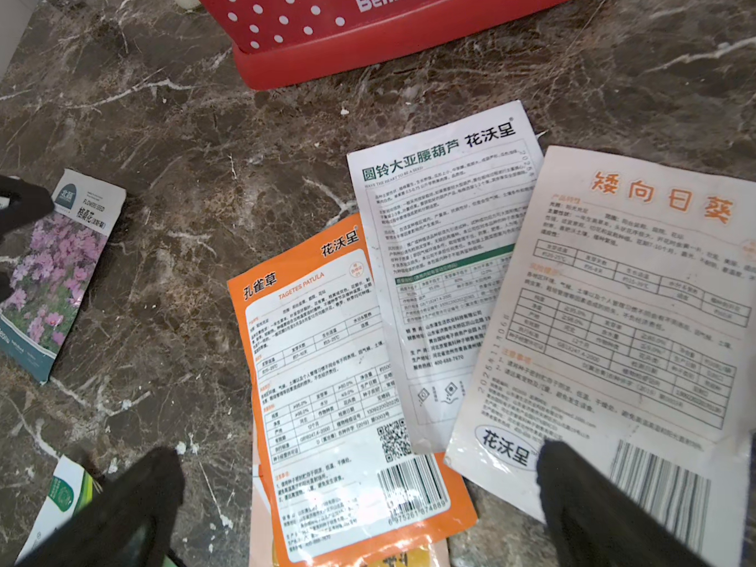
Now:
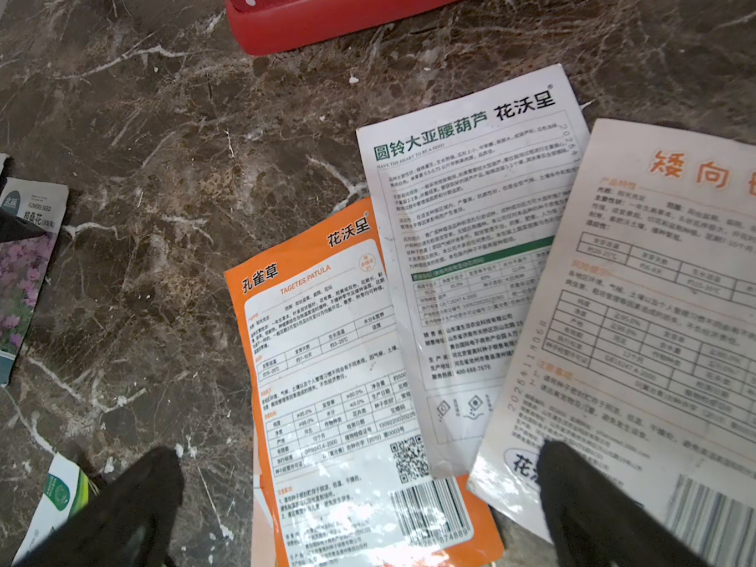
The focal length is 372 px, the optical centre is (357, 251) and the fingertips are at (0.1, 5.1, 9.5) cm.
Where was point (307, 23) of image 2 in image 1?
[305, 63]
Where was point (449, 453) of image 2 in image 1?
[428, 432]
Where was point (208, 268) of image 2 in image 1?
[211, 279]
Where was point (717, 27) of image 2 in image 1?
[643, 73]
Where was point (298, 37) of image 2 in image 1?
[296, 74]
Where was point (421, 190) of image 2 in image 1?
[403, 206]
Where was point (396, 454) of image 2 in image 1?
[382, 436]
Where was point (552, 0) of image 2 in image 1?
[512, 48]
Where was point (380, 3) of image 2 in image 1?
[368, 47]
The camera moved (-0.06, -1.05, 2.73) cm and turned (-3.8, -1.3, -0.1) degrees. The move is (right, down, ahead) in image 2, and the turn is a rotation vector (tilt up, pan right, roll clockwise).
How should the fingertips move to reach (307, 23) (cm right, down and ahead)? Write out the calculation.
In image 1: (305, 63)
Lens distortion: small
Corrected for the turn = (305, 63) rotated by (3.8, 1.3, 0.1) degrees = (312, 31)
Parallax in y = 31 - 23 = 8 px, too small to triangulate
Depth ≈ 23.8 cm
Right of the camera ≈ -3.2 cm
Down from the camera ≈ -13.6 cm
From the fingertips = (right, down, depth) - fingertips = (-3.2, -13.6, 23.8) - (0.1, 5.1, 9.5) = (-3.3, -18.7, 14.3) cm
Would closing now pinch that exact spot? no
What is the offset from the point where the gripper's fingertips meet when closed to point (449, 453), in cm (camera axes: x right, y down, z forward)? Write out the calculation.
In image 1: (428, 432)
Lens distortion: small
Corrected for the turn = (428, 432) rotated by (3.8, 1.3, 0.1) degrees = (434, 403)
Parallax in y = 403 - 453 = -50 px
Pixels from centre = 403 - 251 = 152 px
Depth = (focal length · move down - pixels from centre · move ahead) / parallax = (372 · (-1.05) - 152 · 2.73) / (-50) = (-390.6 - 414.96) / (-50) = -805.56 / (-50) = 16.1 cm
Right of the camera ≈ 4.0 cm
Down from the camera ≈ 8.1 cm
From the fingertips = (right, down, depth) - fingertips = (4.0, 8.1, 16.1) - (0.1, 5.1, 9.5) = (3.9, 3.0, 6.6) cm
Would closing now pinch that exact spot? no
